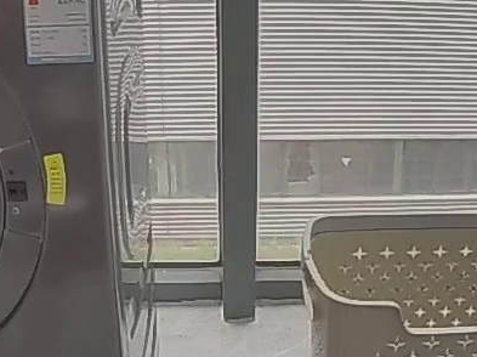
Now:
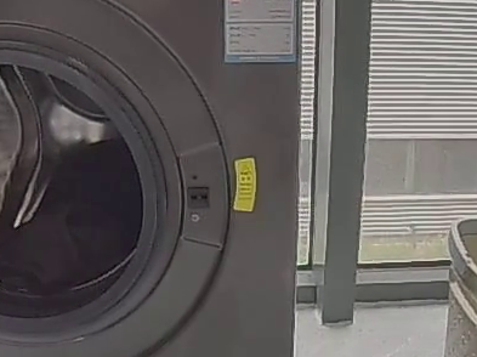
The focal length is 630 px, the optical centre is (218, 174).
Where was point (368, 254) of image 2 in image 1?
[270, 252]
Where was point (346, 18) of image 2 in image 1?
[233, 18]
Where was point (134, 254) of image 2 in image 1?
out of view
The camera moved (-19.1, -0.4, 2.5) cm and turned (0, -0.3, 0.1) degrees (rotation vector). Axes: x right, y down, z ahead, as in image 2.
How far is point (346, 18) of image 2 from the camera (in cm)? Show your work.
Match in image 1: (233, 18)
Lens distortion: small
Corrected for the turn = (233, 18) rotated by (0, 0.3, -0.1) degrees = (236, 18)
Shift in x = 236 − 346 = -110 px
Pixels from centre = 236 − 218 = 18 px
Depth = (focal length × move right − pixels from centre × move ahead) / shift = (630 × (-19.1) − 18 × 2.5) / (-110) = (-12033 − 45) / (-110) = -12078 / (-110) = 109.8 cm
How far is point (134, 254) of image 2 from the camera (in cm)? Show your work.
Match in image 1: out of view, so can't triangulate
Depth by eye ≈ 65.1 cm
